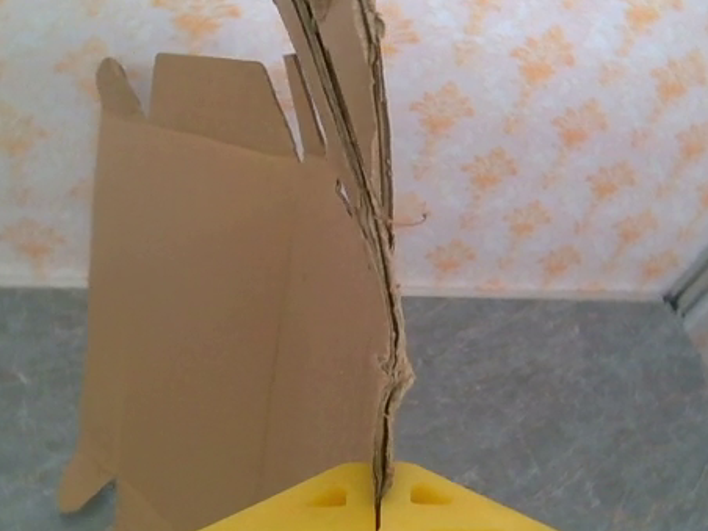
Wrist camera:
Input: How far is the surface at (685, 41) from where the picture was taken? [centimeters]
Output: About 53.0 cm.
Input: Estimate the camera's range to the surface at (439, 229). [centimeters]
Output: Roughly 66.2 cm from the viewpoint.
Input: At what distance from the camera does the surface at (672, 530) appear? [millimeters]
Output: Maybe 564 mm.
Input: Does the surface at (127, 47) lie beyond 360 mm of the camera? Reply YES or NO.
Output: YES
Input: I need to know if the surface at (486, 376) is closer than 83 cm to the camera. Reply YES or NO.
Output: YES
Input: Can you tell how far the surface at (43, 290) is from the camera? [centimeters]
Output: I'd estimate 59.7 cm.
